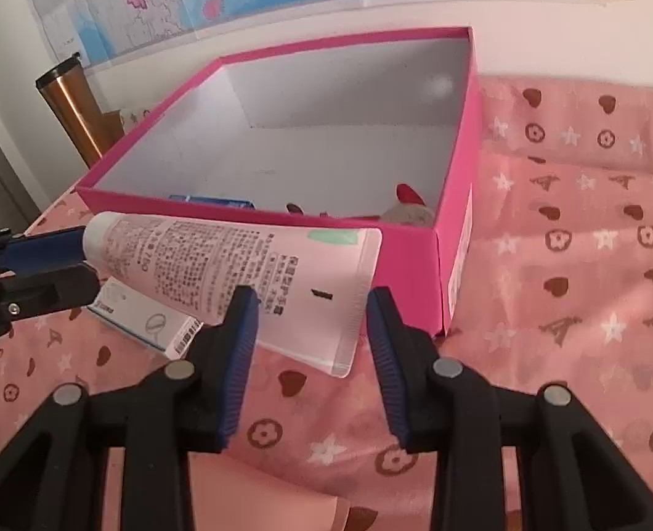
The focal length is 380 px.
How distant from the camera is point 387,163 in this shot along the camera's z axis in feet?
1.065

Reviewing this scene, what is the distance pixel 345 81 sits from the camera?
34.5 centimetres

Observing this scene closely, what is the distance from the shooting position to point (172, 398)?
7.1 cm

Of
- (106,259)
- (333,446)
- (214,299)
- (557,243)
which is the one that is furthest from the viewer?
(557,243)

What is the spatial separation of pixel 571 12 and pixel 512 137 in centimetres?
13.8

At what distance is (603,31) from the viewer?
22.2 centimetres

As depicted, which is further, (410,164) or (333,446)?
(410,164)

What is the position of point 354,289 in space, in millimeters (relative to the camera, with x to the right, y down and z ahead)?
(9, 8, 120)

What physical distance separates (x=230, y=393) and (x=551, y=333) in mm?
194

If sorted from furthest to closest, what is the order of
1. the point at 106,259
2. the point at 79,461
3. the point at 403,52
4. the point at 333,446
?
the point at 403,52 > the point at 333,446 > the point at 106,259 > the point at 79,461

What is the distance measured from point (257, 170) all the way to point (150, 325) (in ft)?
0.651

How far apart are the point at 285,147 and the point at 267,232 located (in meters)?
0.282

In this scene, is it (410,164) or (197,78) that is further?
(197,78)

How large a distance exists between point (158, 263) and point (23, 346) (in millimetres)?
289

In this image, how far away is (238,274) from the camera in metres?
0.134

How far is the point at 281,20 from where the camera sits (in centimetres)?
35.5

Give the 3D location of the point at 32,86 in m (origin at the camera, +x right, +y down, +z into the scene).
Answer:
(-0.774, -0.432, 0.688)

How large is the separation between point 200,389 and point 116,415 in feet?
0.068

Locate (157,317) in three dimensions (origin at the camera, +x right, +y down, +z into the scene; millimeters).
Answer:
(-126, 43, 264)

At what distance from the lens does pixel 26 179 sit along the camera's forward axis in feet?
3.599

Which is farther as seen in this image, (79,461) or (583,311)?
(583,311)

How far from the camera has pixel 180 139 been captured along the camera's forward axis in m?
0.358

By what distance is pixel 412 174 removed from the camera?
30.5 cm
